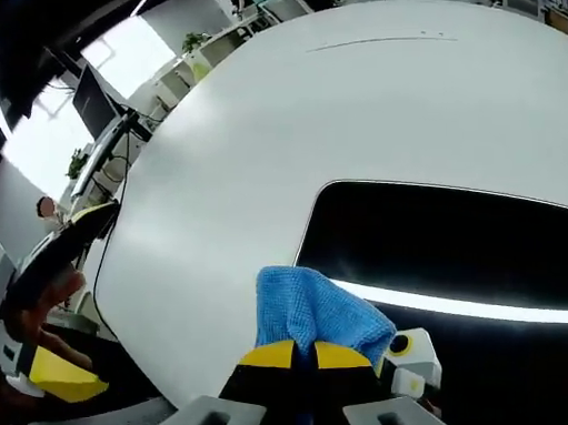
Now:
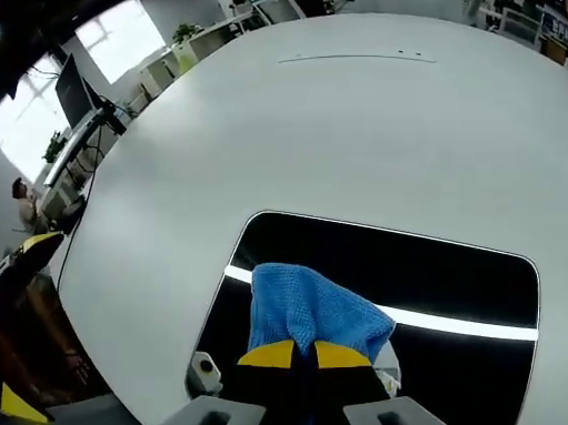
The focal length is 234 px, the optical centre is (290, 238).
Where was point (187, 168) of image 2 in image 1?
[226, 157]
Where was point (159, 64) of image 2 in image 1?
[172, 75]
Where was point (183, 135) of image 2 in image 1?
[216, 130]
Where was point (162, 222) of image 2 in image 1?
[207, 211]
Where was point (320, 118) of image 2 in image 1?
[355, 98]
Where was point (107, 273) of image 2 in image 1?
[148, 269]
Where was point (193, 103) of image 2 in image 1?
[220, 100]
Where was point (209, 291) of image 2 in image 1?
hidden
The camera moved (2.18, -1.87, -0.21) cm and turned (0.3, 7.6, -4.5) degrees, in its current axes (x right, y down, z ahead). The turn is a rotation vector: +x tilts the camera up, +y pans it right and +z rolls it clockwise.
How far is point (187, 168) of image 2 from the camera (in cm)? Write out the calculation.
In image 1: (226, 157)
Lens distortion: too large to triangulate
Estimated depth: about 26.3 cm
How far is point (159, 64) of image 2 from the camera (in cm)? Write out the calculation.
In image 1: (172, 75)
Lens distortion: too large to triangulate
Estimated depth: about 315.4 cm
